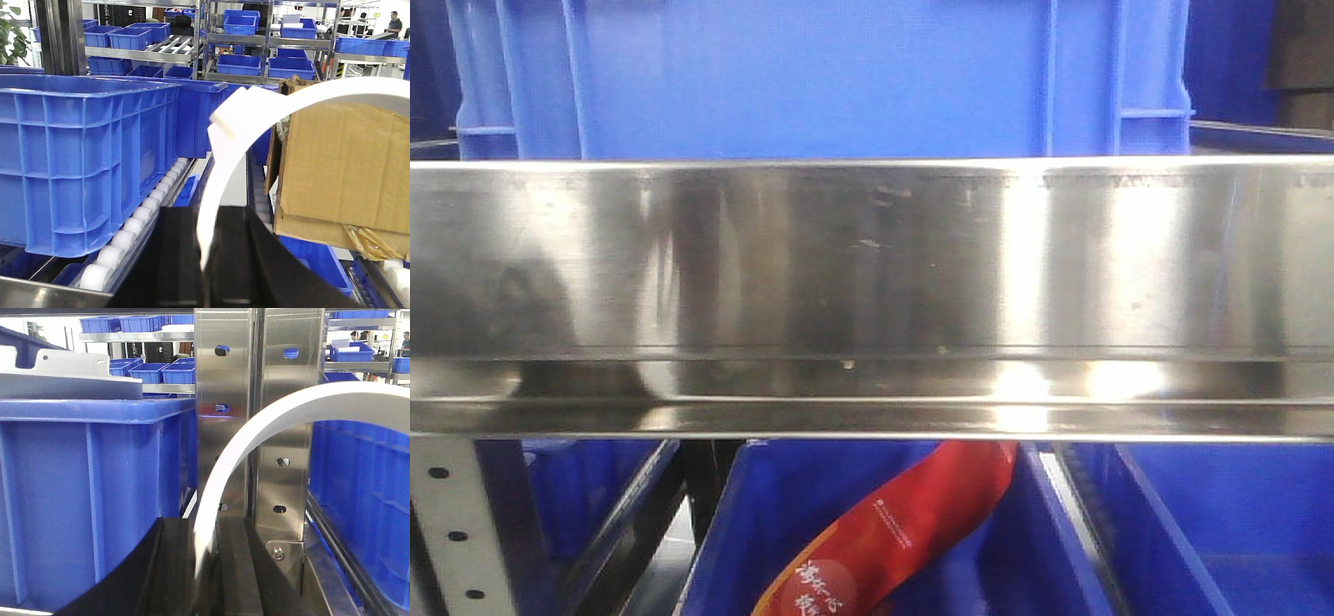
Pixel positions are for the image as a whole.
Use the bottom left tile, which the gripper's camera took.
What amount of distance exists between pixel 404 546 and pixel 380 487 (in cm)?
5.7

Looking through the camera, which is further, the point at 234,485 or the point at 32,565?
the point at 234,485

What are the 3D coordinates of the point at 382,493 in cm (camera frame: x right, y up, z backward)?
(17.3, -4.3, -29.6)

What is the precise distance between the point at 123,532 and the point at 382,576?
0.241 m

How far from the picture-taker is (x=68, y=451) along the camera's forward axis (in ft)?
0.751

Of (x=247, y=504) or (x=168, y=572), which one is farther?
(x=247, y=504)

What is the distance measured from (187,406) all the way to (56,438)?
0.473 feet

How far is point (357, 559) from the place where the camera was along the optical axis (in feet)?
1.113

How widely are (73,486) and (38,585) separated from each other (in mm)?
94

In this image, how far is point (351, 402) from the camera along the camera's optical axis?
5.11 inches

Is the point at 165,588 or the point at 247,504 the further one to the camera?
the point at 247,504

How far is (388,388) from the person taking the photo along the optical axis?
12.3cm

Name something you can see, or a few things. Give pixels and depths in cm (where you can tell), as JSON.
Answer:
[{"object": "thin white curved band", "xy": [256, 430]}, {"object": "blue bin", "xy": [84, 501], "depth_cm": 23.7}]

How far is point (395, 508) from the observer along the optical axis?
0.276 meters

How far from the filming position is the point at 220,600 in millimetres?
77

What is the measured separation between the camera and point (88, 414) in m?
0.211

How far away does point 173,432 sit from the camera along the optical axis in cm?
33.2

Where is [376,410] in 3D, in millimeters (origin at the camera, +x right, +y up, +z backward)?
(77, 16, -136)
